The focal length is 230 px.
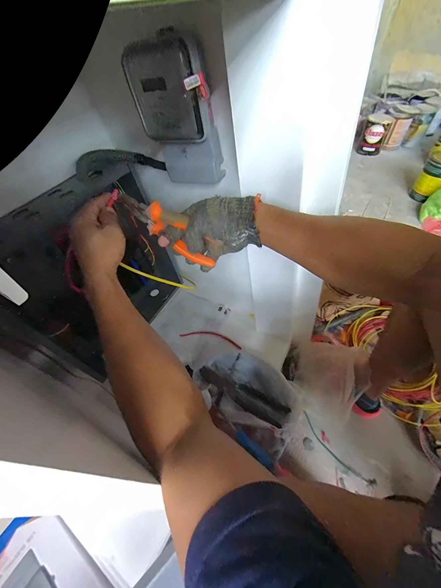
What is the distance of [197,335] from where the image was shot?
29.31 inches

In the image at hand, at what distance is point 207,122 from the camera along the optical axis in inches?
14.46

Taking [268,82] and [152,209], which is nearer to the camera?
[268,82]

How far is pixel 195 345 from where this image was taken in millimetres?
712

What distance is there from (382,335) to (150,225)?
734 mm

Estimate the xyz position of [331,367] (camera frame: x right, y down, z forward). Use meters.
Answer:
(0.305, 0.201, 0.642)

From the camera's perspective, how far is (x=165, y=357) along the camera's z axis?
0.291 metres

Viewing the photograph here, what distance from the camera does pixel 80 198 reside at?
0.423 metres

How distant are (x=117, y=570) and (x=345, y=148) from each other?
76.7 cm

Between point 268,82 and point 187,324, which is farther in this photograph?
point 187,324

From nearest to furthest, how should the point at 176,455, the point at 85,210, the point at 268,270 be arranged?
the point at 176,455 < the point at 85,210 < the point at 268,270

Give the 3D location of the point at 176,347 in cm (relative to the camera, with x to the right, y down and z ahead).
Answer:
(-13.7, 16.6, 72.7)

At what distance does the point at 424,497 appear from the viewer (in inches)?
21.86

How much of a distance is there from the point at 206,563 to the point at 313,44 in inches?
18.76

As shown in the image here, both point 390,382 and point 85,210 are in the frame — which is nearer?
point 85,210

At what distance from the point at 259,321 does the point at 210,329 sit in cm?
18.1

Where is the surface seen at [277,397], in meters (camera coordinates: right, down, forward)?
(0.141, 0.257, 0.584)

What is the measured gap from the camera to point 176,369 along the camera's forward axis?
0.286m

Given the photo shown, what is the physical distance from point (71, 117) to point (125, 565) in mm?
828

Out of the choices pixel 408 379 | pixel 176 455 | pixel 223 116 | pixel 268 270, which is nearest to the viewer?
pixel 176 455

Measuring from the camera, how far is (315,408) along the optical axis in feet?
2.250

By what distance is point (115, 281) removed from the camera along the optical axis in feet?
1.035

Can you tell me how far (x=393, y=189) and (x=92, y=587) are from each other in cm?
184.3
